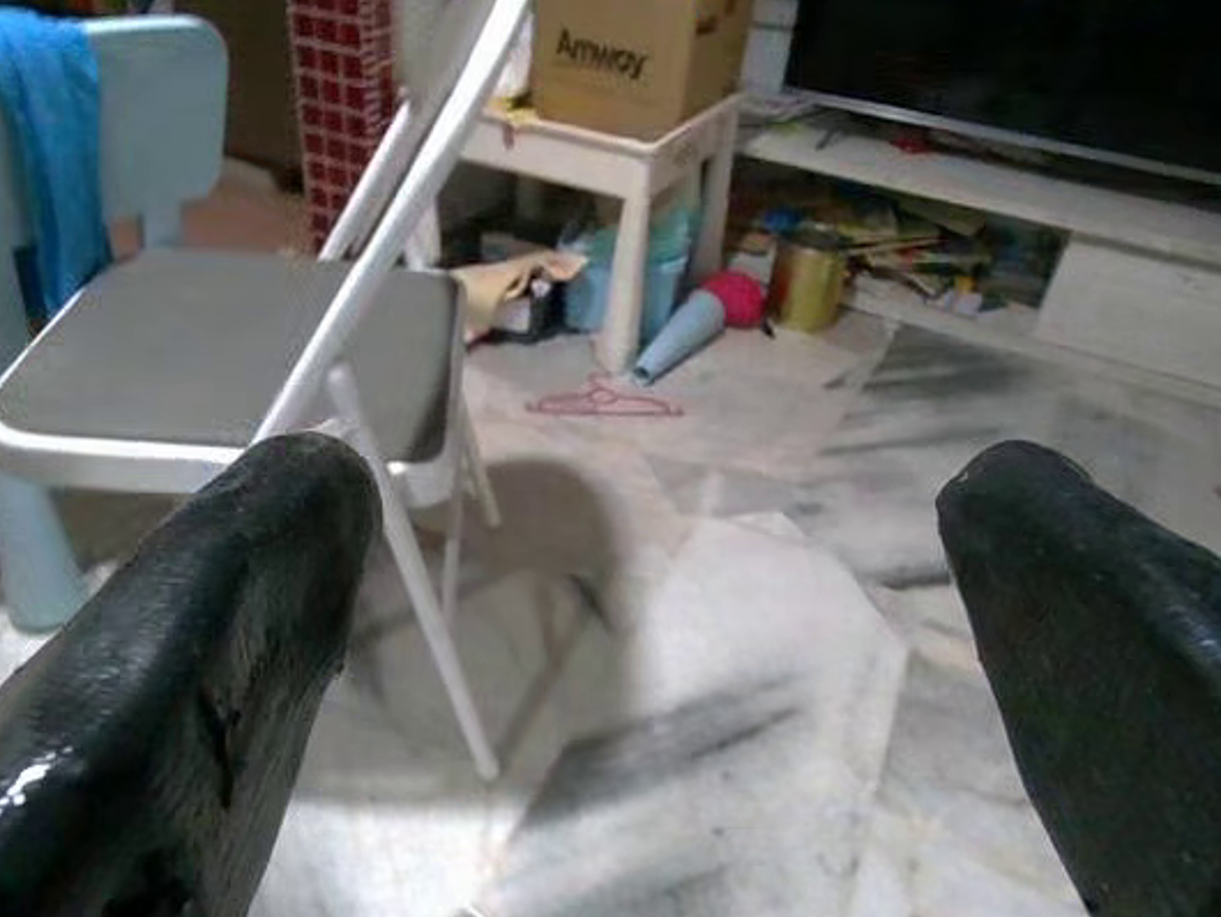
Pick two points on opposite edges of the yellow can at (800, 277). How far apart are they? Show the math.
Physical size ≈ 14.0 cm
Opposite edges: (771, 273), (844, 284)
Size in pixels = √((844 − 771)² + (284 − 273)²) = 74 px
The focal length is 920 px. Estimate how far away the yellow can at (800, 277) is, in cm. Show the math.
Distance = focal length × physical size / size in pixels = 920 × 14.0 / 74 = 174.1 cm
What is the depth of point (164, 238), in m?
0.990
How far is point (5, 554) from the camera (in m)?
1.000
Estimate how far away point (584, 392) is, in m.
1.545
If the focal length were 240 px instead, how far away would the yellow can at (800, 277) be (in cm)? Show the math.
Distance = focal length × physical size / size in pixels = 240 × 14.0 / 74 = 45.4 cm
